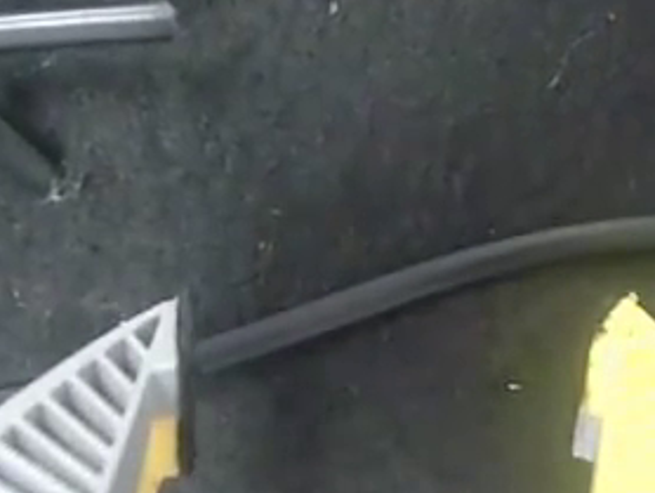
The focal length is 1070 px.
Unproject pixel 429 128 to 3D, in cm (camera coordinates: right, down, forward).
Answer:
(1.4, -1.6, 14.6)

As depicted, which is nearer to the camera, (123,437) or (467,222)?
(123,437)

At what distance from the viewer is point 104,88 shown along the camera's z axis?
5.64 inches

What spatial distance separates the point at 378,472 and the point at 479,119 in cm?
5.0

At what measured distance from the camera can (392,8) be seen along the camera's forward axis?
145 millimetres

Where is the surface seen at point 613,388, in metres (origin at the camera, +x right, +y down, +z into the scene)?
(0.031, 0.015, 0.117)

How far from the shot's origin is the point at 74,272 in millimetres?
144

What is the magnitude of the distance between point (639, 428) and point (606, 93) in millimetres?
55

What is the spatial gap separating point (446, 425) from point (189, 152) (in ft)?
0.17

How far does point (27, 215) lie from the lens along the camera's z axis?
0.14m

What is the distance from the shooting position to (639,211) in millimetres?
149

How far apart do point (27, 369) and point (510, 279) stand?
6.7 centimetres

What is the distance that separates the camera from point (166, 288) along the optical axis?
0.477 ft

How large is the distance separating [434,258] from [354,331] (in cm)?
1.5

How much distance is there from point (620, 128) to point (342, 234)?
1.62 inches

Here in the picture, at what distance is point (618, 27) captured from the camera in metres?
0.15

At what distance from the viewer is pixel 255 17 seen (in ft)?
0.47

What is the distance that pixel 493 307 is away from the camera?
14.9 centimetres

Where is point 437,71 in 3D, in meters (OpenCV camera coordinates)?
(0.015, -0.024, 0.146)

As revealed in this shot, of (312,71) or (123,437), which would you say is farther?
(312,71)
